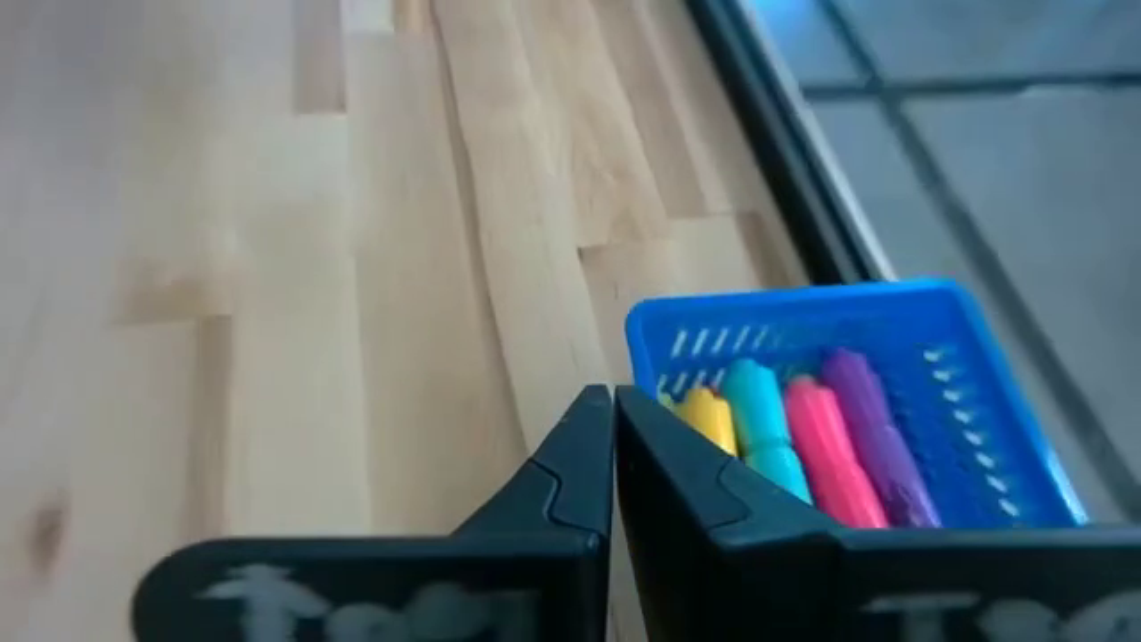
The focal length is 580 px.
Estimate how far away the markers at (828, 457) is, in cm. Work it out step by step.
Actual size: about 1.5 cm
Opposite edges: (805, 468), (852, 448)
Apparent size = sqrt((852 - 805)^2 + (468 - 448)^2) = 51 px
Distance = focal length * actual size / apparent size = 580 * 1.5 / 51 = 17.1 cm
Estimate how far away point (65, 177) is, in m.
0.221
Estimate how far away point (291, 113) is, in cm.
24.8
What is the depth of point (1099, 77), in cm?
169.5
